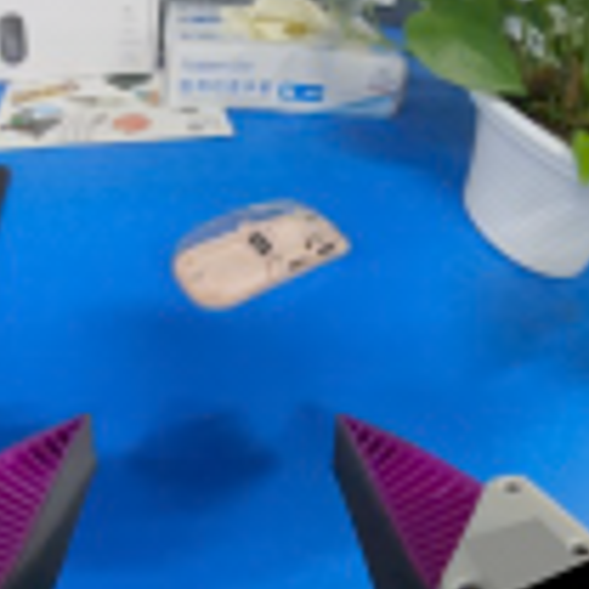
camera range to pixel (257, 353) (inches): 10
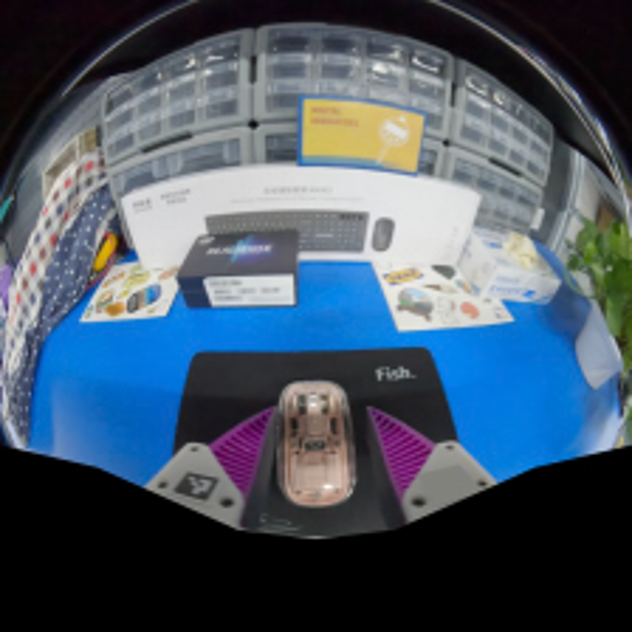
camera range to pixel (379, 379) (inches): 9
